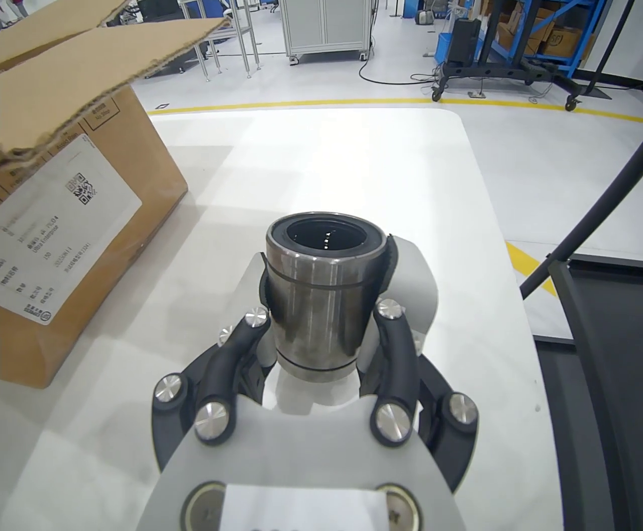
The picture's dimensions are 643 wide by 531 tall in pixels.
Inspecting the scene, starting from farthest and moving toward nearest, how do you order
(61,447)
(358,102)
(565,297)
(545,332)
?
(358,102) → (545,332) → (565,297) → (61,447)

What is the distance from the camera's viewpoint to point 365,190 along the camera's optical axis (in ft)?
0.849

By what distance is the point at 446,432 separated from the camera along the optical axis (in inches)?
2.37

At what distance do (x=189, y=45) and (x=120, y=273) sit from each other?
201 mm

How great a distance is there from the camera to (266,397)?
157mm

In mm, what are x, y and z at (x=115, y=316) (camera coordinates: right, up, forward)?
(-169, -48, 205)

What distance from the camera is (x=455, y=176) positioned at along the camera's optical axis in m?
0.255

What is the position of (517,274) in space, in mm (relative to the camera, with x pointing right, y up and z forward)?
(745, -53, 822)

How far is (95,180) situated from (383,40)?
413.3 centimetres

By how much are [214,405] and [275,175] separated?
10.69 inches

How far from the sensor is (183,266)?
0.228m

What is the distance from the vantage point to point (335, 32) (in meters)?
2.417

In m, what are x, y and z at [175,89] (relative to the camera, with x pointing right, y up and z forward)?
(-1.597, 2.027, 2.741)

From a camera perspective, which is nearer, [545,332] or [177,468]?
[177,468]

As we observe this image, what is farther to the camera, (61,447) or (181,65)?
(181,65)

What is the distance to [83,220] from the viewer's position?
18.5 centimetres

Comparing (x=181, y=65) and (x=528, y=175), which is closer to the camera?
(x=528, y=175)

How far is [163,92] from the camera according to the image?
2.752 m

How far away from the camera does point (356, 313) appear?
0.094 m

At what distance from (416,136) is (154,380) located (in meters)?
0.380

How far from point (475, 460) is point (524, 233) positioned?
3.882 ft

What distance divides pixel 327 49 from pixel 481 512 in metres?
3.473

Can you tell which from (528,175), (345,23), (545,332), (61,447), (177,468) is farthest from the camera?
(345,23)
